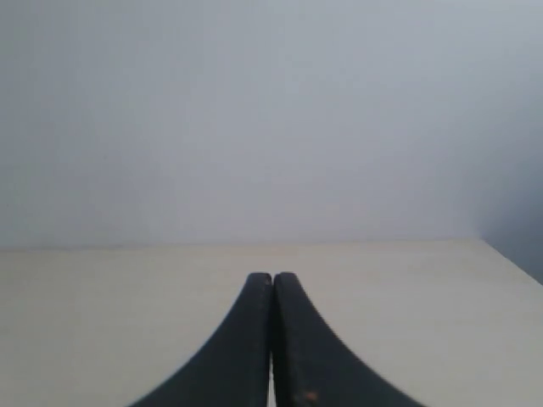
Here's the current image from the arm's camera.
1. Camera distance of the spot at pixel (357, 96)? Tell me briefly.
About 62.3 centimeters from the camera.
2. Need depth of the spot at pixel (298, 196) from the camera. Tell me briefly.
68.6 centimeters.
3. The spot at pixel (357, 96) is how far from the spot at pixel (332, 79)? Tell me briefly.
Estimated: 4.7 centimeters.
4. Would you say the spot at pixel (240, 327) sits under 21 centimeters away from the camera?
yes
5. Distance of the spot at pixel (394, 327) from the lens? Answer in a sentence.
It's about 50.1 centimeters away.
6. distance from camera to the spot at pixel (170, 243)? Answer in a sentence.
The spot at pixel (170, 243) sits about 70.3 centimeters away.
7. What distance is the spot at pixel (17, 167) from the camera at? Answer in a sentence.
I'd estimate 63.4 centimeters.
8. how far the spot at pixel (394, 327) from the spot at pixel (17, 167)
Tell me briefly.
About 57.8 centimeters.
